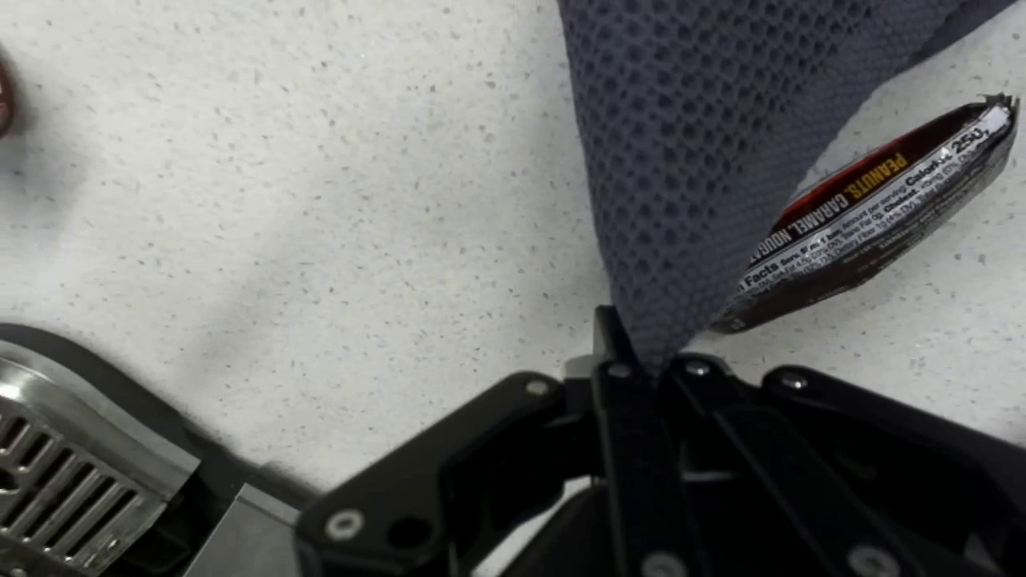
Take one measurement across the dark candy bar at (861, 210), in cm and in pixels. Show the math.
Real span ≈ 3.6 cm
Endpoints: (836, 174), (895, 259)
Span in pixels = √((895 − 836)² + (259 − 174)²) = 103 px
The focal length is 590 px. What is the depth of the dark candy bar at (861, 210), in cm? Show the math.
Depth = focal length × real span ÷ span in pixels = 590 × 3.6 ÷ 103 = 20.6 cm
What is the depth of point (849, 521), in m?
0.076
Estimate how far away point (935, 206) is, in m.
0.193
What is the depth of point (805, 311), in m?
0.251
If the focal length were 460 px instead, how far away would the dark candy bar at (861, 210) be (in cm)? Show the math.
Depth = focal length × real span ÷ span in pixels = 460 × 3.6 ÷ 103 = 16.1 cm
